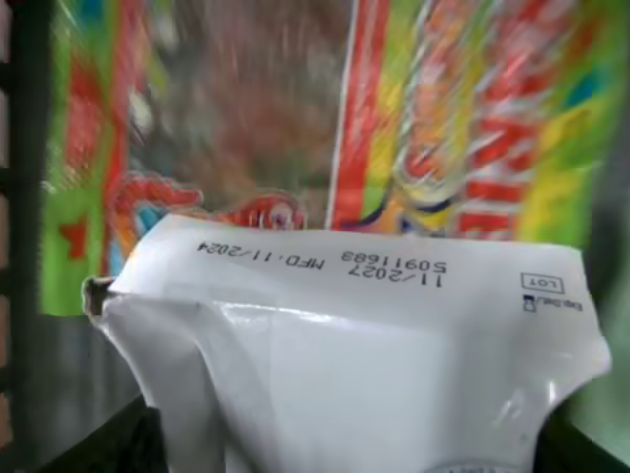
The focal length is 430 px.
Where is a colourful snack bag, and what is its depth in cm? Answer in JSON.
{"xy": [358, 116], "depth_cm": 12.1}
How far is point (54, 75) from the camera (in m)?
0.140
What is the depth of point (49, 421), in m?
0.154
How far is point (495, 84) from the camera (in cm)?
11.9
